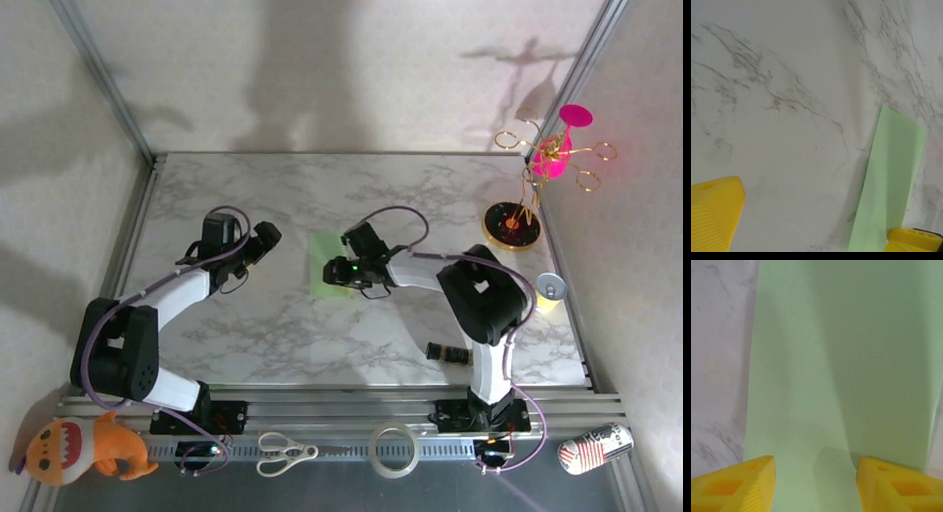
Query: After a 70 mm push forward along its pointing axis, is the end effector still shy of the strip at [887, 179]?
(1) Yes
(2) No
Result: (1) Yes
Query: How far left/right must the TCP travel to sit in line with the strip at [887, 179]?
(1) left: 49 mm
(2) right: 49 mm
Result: (2) right: 49 mm
